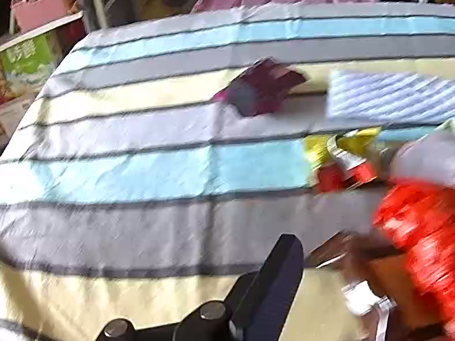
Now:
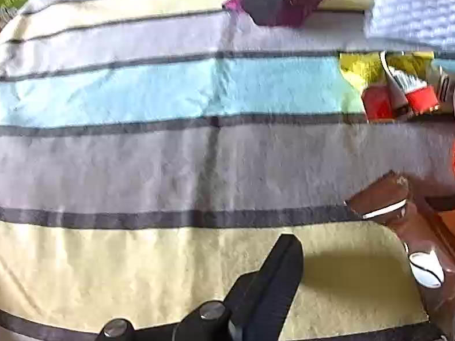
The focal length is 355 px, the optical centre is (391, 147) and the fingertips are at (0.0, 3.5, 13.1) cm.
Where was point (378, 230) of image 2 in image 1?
[328, 275]
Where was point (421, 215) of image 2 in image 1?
[358, 263]
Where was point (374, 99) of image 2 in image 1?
[326, 176]
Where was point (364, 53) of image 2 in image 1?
[323, 133]
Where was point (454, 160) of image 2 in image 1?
[375, 222]
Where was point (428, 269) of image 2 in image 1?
[357, 302]
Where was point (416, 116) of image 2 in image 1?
[361, 185]
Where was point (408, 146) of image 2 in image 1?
[355, 210]
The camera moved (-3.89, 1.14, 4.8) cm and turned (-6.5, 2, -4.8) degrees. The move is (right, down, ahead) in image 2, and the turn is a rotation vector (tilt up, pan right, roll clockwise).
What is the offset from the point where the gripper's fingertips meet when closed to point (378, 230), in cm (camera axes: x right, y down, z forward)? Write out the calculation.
Same point in image 1: (328, 275)
Lens distortion: too large to triangulate
Depth ≈ 13.7 cm
Right of the camera = (x − centre x) × depth / focal length = (378 − 391) × 13.7 / 355 = -0.5 cm
Down from the camera = (y − centre y) × depth / focal length = (230 − 147) × 13.7 / 355 = 3.2 cm
Offset = (right, down, depth) − fingertips = (-0.5, 3.2, 13.7) − (0.0, 3.5, 13.1) = (-0.5, -0.3, 0.6) cm
If I closed now, would that point be between the fingertips? maybe
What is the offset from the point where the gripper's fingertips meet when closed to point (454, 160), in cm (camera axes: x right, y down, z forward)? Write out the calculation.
Same point in image 1: (375, 222)
Lens distortion: small
Corrected for the turn = (375, 222) rotated by (6.5, -2, 4.8) degrees = (358, 179)
Disparity in x = 358 − 454 = -96 px
Pixels from centre = 358 − 391 = -33 px
Depth = (focal length × move right − pixels from centre × move ahead) / disparity = (355 × (-3.89) − (-33) × 4.8) / (-96) = (-1380.95 − (-158.4)) / (-96) = -1222.55 / (-96) = 12.7 cm
Right of the camera = (x − centre x) × depth / focal length = (454 − 391) × 12.7 / 355 = 2.3 cm
Down from the camera = (y − centre y) × depth / focal length = (160 − 147) × 12.7 / 355 = 0.5 cm
Offset = (right, down, depth) − fingertips = (2.3, 0.5, 12.7) − (0.0, 3.5, 13.1) = (2.3, -3.0, -0.4) cm
If I closed now, would that point be between the fingertips? no
